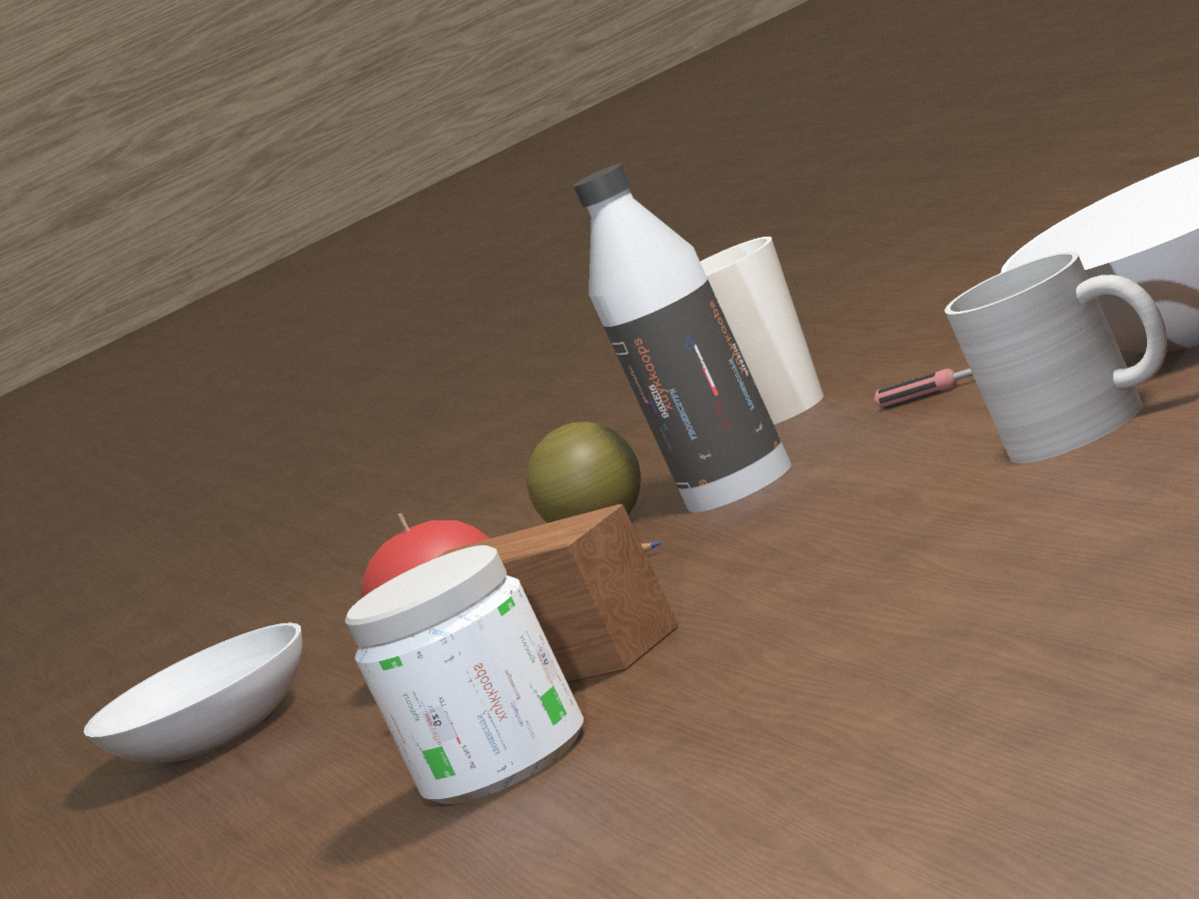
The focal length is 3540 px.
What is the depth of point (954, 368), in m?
2.07
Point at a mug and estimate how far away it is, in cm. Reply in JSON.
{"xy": [1053, 354], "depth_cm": 175.3}
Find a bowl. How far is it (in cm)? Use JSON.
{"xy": [193, 684], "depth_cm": 205.3}
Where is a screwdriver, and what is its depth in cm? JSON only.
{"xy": [918, 388], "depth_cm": 202.2}
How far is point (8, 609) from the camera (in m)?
2.76
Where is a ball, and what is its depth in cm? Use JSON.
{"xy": [582, 471], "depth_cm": 202.7}
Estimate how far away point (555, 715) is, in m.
1.64
